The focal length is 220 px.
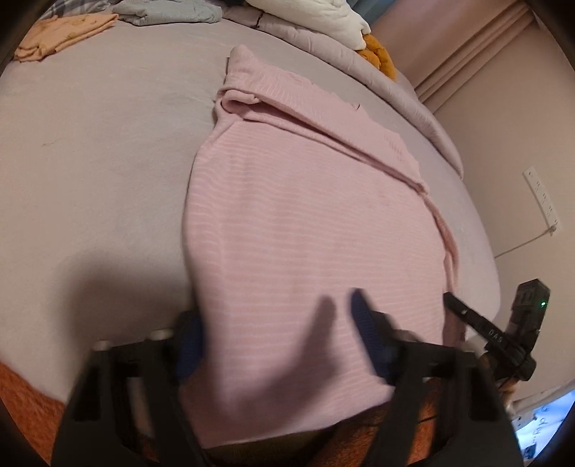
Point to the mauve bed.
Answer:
(90, 161)

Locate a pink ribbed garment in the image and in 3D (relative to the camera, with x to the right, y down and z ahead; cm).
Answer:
(306,215), at (1.3, -1.3, 15.6)

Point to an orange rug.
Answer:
[25,406]

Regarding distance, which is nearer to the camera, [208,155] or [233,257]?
[233,257]

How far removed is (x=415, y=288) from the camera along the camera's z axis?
0.192m

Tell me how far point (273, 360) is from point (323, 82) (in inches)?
17.87

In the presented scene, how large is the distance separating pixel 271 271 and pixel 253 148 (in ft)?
0.320

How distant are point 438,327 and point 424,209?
192 millimetres

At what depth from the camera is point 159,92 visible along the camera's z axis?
0.143m

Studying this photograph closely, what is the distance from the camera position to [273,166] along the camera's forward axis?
16.2 cm

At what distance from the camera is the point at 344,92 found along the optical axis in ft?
1.281

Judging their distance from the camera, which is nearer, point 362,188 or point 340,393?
point 340,393

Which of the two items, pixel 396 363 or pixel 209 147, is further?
pixel 209 147

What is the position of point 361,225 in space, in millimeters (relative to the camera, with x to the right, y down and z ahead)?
(64, -8, 185)

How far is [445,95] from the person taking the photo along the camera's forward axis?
1106mm

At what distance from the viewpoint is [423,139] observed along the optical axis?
0.630 metres

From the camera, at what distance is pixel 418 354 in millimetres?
58

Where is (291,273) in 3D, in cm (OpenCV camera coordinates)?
(0.2, 2.3, 13.0)

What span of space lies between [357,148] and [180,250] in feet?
0.722

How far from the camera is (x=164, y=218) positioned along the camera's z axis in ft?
0.348

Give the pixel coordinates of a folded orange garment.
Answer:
(60, 36)
